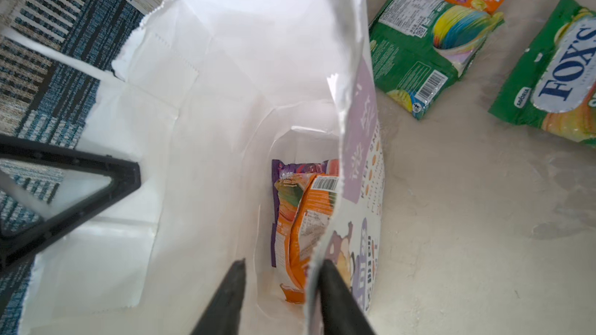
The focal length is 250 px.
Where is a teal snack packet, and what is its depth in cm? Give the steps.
Location: (429, 34)
Edge pixels: (382, 8), (465, 70)
Span in the image = sqrt((465 - 382)**2 + (70 - 8)**2) = 104 px
True span ~ 14.1 cm
Distance = focal length * true span / span in the image = 250 * 14.1 / 104 = 33.9 cm
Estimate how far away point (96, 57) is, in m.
0.477
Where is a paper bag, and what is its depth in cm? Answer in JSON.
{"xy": [236, 68], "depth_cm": 21.0}
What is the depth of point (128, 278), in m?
0.152
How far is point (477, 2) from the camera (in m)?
0.302
